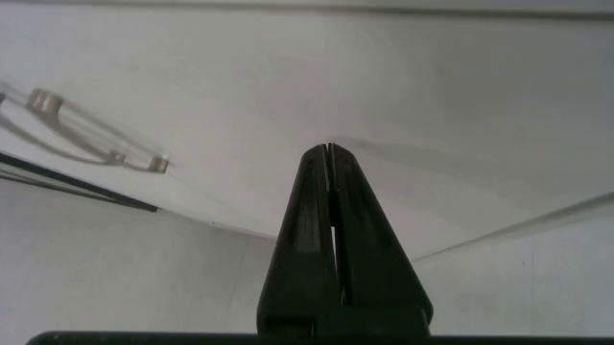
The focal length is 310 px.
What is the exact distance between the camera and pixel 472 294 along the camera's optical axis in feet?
2.43

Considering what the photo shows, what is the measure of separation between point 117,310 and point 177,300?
0.653ft

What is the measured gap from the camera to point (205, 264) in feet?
2.97

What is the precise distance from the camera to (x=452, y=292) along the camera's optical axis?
2.462 feet

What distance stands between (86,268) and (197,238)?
0.40m

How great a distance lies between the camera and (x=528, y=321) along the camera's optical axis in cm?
69.9

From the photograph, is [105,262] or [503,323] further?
[105,262]

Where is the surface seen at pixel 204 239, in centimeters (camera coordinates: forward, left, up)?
(93.1, 29.4, -20.4)

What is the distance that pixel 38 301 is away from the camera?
1.00 m

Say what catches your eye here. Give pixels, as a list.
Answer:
- handles [96, 134]

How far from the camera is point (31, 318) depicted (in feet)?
3.25

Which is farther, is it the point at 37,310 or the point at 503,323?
the point at 37,310

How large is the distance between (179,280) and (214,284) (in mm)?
112

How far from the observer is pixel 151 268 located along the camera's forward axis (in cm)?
94.4

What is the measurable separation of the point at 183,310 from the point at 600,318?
3.313 feet

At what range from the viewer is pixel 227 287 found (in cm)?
87.3

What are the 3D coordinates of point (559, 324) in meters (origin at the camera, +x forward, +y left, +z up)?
(0.685, -0.569, -0.342)
